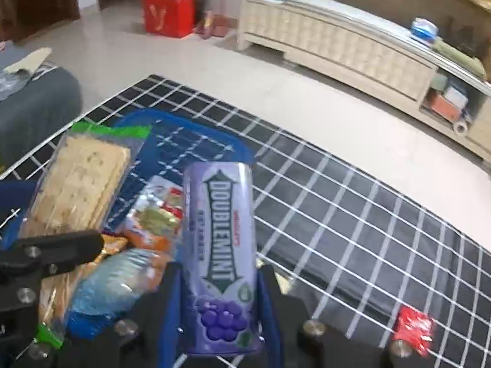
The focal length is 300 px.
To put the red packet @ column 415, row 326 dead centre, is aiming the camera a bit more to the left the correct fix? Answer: No
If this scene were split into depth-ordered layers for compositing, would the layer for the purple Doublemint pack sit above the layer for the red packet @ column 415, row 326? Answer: Yes
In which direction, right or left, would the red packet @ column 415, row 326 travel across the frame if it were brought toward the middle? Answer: Left
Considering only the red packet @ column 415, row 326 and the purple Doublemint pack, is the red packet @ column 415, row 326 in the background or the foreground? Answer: The background
